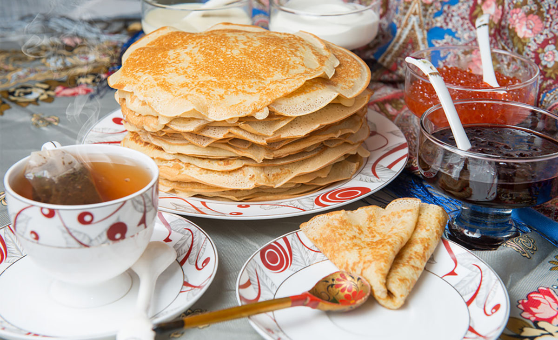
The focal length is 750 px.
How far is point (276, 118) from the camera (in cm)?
53.8
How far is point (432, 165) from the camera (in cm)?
52.5
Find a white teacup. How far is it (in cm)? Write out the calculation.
Position in the image: (86, 230)
Edge pixels: (31, 259), (158, 192)
Apparent span = √((158 - 31)² + (259 - 192)²) = 144 px
True span ≈ 8.2 cm
Depth = focal length × true span / apparent span = 750 × 8.2 / 144 = 42.7 cm
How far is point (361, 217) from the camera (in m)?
0.515
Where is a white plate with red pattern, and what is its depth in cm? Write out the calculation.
Position in the image: (315, 203)
Edge pixels: (84, 142), (401, 169)
Apparent span = √((401 - 84)² + (169 - 142)²) = 318 px
True span ≈ 24.6 cm
Depth = focal length × true span / apparent span = 750 × 24.6 / 318 = 58.0 cm
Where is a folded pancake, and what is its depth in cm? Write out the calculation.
Position in the image: (380, 244)
Edge pixels: (304, 234), (435, 246)
Apparent span = √((435 - 304)² + (246 - 234)²) = 132 px
True span ≈ 8.6 cm
Depth = focal length × true span / apparent span = 750 × 8.6 / 132 = 48.9 cm
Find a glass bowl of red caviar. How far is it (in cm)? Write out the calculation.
Position in the image: (470, 79)
Edge pixels: (405, 80), (537, 78)
Apparent span = √((537 - 405)² + (80 - 78)²) = 132 px
True span ≈ 11.8 cm
Depth = focal length × true span / apparent span = 750 × 11.8 / 132 = 67.0 cm
